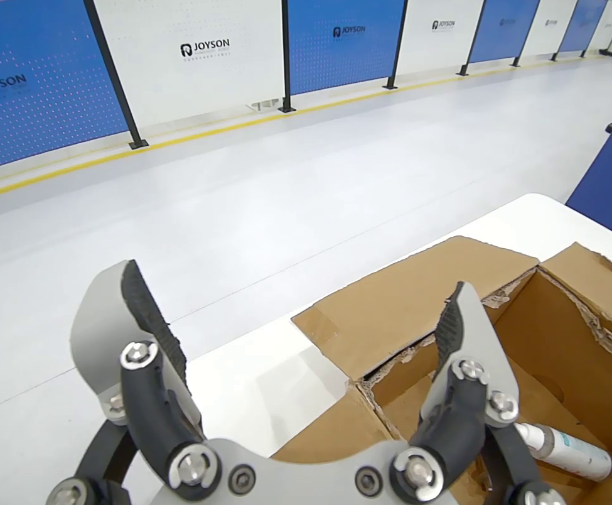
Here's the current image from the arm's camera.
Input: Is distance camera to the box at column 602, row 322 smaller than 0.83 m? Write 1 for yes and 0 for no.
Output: 1
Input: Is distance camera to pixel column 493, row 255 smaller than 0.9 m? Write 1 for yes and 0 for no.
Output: 1
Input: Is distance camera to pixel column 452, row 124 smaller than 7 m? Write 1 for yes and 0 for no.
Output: 1
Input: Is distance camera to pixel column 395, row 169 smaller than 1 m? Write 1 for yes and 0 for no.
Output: 0
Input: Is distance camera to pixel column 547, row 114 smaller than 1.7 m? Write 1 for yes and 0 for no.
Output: 0
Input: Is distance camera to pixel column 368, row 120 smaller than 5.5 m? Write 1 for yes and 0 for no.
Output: 1
